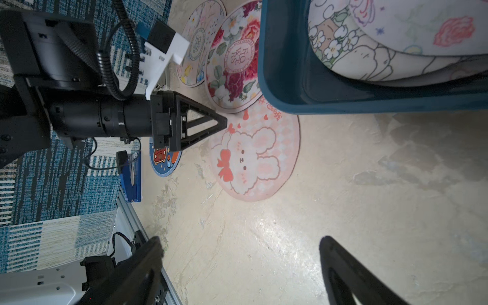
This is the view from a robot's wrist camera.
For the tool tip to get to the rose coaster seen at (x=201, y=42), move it 9.2 cm left, 12.0 cm up and 37.6 cm forward.
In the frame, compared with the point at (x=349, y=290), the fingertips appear higher.
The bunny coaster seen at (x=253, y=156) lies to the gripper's right.
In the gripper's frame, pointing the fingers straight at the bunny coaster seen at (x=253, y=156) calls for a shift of 1.8 cm right and 3.9 cm down.
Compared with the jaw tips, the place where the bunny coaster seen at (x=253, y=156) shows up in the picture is higher.
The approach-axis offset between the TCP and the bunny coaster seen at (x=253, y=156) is 17.7 cm.
